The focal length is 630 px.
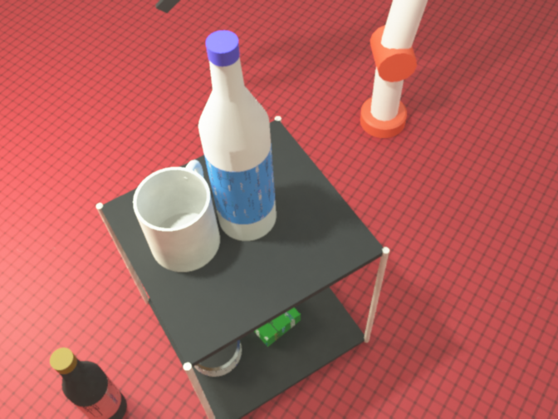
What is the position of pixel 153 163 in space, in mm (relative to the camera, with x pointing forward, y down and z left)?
(1278, -94, 256)

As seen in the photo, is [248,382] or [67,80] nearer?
[248,382]

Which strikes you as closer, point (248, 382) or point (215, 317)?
point (215, 317)

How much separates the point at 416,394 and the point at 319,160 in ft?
1.618

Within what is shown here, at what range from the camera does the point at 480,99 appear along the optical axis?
134.0cm

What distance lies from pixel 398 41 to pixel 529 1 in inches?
23.67

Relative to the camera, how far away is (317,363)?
1026mm

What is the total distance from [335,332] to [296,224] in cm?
30.6

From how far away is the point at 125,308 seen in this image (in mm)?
1105

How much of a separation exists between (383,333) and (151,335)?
0.395 metres

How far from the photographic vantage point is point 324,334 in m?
1.053

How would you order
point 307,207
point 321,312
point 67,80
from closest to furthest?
point 307,207
point 321,312
point 67,80

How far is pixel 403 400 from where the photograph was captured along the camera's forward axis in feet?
3.280

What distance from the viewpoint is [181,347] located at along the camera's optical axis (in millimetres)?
737

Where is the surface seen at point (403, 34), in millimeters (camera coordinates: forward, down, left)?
(1084, -302, -216)

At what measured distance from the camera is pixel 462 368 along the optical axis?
1024mm

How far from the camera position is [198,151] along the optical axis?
1.290m
